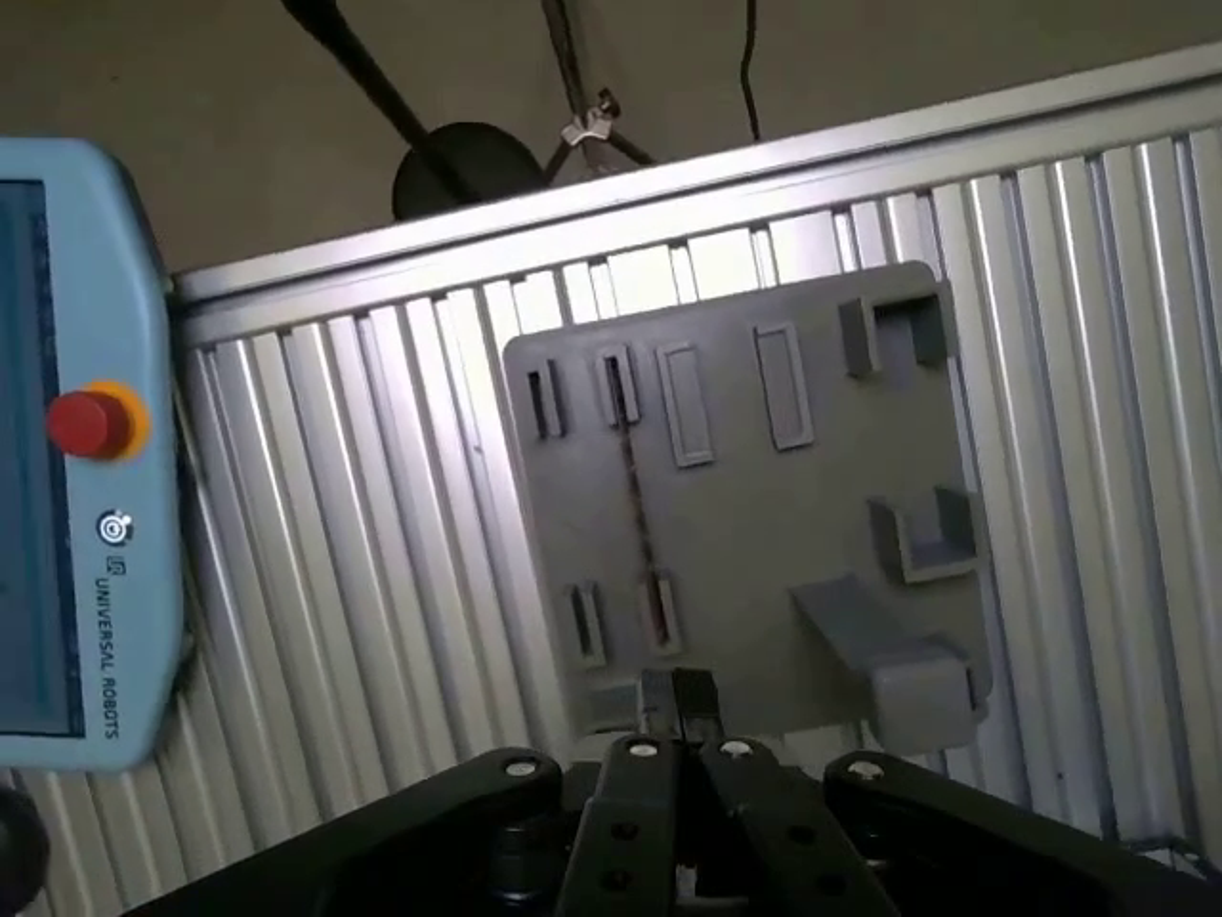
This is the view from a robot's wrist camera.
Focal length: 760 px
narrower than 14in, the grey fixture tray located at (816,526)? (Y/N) Y
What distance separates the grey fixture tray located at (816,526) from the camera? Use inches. About 14.3in
